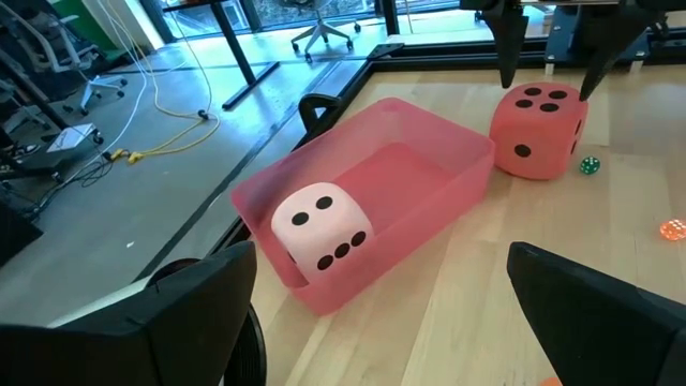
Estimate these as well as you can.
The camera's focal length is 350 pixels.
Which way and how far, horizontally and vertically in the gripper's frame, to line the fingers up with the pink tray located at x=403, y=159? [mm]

To center the pink tray located at x=403, y=159 on the tool axis, the gripper moves 68 millimeters to the right and 61 millimeters down.

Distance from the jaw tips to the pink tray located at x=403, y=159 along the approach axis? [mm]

Around 374 millimeters to go.

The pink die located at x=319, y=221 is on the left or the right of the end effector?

My answer: left.

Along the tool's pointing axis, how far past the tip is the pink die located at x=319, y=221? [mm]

About 199 millimeters along the axis.

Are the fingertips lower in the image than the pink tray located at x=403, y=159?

Yes.

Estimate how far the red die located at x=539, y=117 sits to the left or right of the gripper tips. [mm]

Probably 189 millimeters to the right.

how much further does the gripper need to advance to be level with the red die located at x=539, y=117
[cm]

About 26.8 centimeters, forward only.

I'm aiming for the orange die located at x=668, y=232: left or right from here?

I'd say right.

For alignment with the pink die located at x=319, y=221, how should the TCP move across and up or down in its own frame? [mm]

To line the gripper up with the pink die located at x=319, y=221 in its own frame, it should move 35 millimeters to the left and 77 millimeters down.

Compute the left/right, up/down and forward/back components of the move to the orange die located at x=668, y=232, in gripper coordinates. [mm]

Shift 285 millimeters to the right, 83 millimeters down and 190 millimeters forward.

